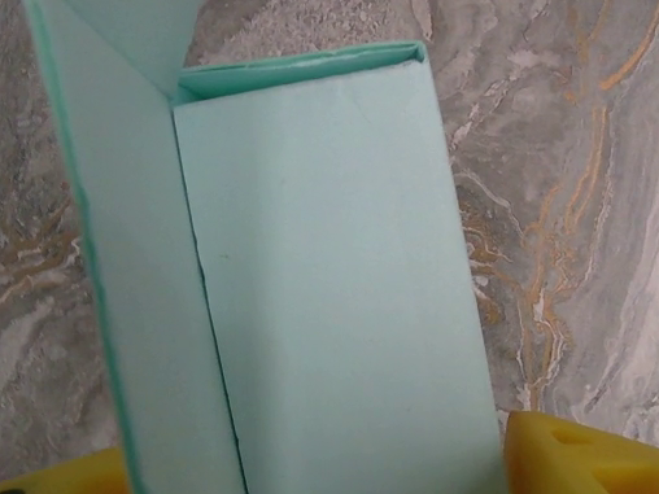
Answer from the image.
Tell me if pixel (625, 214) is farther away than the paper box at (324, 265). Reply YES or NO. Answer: YES
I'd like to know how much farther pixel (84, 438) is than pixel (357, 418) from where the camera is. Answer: About 130 millimeters
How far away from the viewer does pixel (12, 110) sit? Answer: About 202 millimeters
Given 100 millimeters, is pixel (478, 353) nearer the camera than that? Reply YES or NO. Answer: YES
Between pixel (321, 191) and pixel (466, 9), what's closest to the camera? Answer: Pixel (321, 191)
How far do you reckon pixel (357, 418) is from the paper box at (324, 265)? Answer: About 23 millimeters
